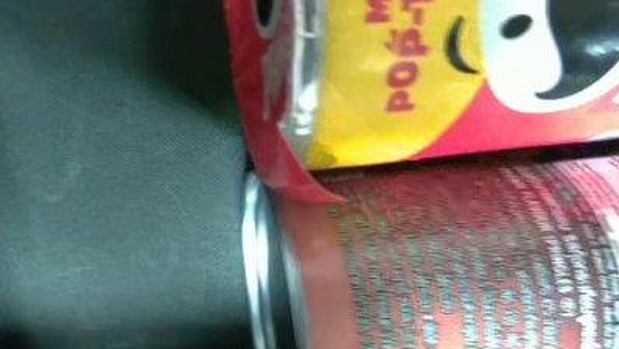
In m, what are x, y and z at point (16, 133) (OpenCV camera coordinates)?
(-0.074, -0.011, 0.120)

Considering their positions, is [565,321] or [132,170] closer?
[565,321]

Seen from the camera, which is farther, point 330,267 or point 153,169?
point 153,169

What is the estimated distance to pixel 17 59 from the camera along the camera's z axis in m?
0.116

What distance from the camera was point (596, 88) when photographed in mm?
87

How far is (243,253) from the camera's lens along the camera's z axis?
0.146 metres

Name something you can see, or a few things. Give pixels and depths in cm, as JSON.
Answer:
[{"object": "red can", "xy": [482, 30], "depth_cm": 7.5}, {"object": "container floor", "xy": [62, 156], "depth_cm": 12.5}]

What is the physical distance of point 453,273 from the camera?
0.092m

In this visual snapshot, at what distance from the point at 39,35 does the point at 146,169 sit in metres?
0.042

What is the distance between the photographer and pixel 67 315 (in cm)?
13.5

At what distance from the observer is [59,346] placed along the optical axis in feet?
0.447

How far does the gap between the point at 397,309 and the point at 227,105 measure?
0.236 ft

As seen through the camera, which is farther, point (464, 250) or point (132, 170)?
point (132, 170)

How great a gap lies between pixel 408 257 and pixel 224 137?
0.212 ft

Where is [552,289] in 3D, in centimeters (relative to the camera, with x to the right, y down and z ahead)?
(4.4, 2.1, 9.6)

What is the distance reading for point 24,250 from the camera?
0.125 m

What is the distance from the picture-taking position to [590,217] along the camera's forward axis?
102mm
